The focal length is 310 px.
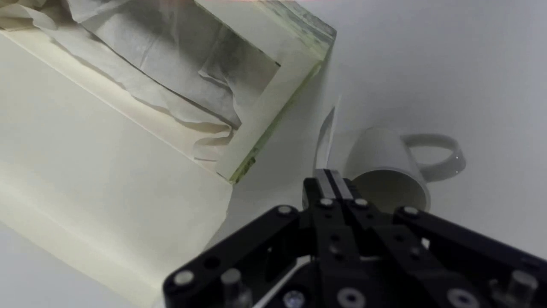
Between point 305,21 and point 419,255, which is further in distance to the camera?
point 305,21

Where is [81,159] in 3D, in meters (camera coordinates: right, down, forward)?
(-0.172, 0.004, 0.279)

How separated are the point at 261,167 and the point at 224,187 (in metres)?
0.144

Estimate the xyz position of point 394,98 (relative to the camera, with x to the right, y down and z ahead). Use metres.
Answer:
(0.122, -0.057, 0.318)

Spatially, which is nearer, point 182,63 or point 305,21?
point 305,21

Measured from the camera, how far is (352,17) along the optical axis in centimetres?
28.9

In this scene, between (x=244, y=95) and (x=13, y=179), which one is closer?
(x=244, y=95)

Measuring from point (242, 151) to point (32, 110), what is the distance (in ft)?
0.628

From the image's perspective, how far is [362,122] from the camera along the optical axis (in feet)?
1.119

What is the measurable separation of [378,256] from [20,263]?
2.928 feet

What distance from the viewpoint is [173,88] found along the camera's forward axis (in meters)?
0.306

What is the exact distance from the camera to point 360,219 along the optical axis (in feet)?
0.393

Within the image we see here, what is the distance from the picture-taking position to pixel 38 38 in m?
0.275

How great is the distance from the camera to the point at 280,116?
9.04 inches

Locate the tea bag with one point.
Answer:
[326,139]

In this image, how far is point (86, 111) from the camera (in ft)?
0.884

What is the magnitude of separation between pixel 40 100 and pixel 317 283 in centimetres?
29.3

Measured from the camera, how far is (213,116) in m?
0.303
